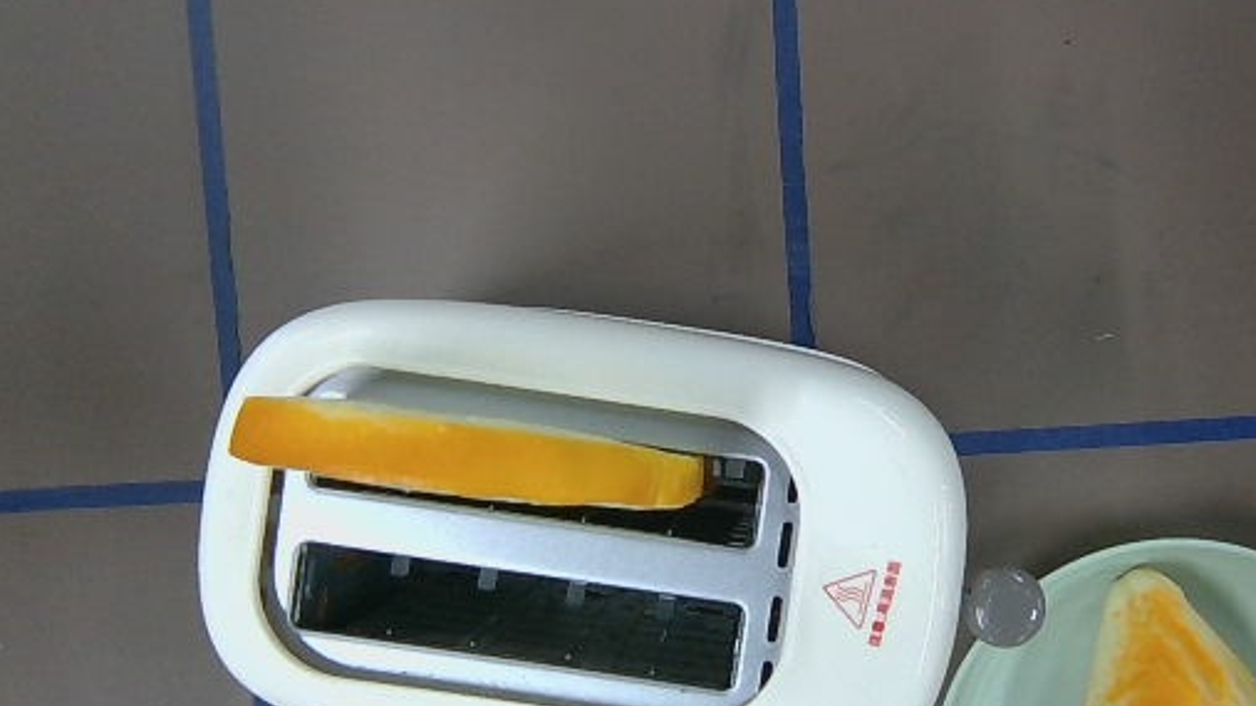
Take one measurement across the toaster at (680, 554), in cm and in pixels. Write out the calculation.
Real size ≈ 21.9 cm
Edge pixels: (204, 491), (960, 592)
Size in the image = sqrt((960 - 204)^2 + (592 - 491)^2) = 763 px
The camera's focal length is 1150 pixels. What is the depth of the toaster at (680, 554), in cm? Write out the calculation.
Depth = focal length * real size / size in the image = 1150 * 21.9 / 763 = 33.0 cm
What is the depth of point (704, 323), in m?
0.488
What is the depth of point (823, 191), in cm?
48.2
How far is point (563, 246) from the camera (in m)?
0.486
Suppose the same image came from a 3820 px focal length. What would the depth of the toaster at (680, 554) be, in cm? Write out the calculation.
Depth = focal length * real size / size in the image = 3820 * 21.9 / 763 = 109.6 cm
